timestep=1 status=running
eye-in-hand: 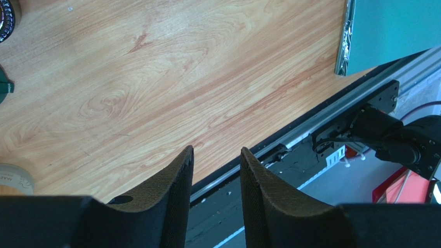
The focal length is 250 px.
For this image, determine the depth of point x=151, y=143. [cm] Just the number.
29.3

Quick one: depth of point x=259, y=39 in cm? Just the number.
29.3

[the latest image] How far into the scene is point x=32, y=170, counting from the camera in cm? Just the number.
24.5

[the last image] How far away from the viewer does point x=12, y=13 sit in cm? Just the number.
16.0

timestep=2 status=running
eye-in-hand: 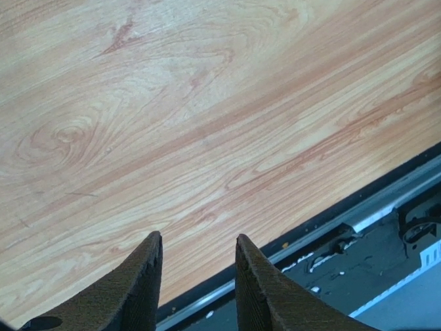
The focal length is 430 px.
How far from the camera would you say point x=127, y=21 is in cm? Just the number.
23.7

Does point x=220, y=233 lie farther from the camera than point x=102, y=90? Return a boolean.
True

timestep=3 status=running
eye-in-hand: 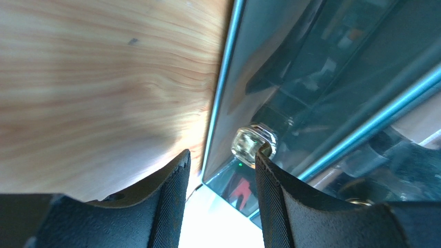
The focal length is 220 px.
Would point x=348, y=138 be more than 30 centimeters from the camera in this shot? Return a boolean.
False

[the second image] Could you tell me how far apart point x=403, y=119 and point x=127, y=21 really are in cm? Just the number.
24.7

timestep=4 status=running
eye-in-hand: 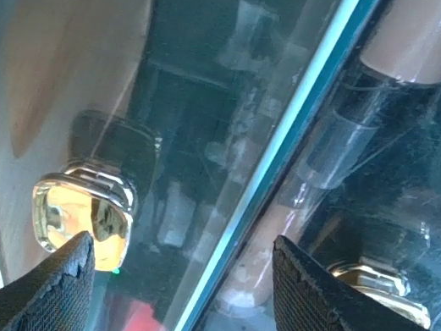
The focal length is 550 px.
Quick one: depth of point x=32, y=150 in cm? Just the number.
15.1

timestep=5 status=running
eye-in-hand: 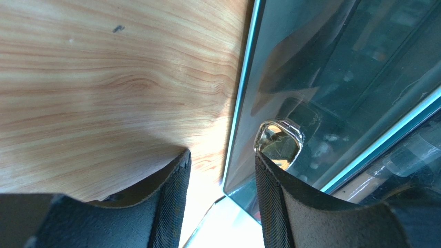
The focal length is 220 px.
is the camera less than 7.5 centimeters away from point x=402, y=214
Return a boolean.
True

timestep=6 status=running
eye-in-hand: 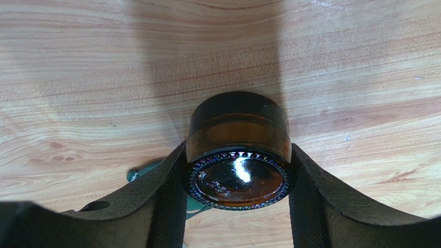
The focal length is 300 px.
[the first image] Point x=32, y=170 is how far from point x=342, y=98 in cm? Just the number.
43.2

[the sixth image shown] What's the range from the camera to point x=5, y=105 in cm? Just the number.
13.3

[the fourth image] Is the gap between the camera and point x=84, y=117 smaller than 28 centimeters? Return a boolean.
True

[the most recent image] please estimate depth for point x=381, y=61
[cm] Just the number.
11.6

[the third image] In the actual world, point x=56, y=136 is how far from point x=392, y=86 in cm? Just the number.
13.3

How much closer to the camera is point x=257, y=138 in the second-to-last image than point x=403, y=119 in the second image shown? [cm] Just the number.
22.7

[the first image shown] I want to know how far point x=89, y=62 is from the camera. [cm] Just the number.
22.3

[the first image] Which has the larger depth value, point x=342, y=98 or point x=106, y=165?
point x=342, y=98

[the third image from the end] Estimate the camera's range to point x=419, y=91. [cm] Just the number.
11.3

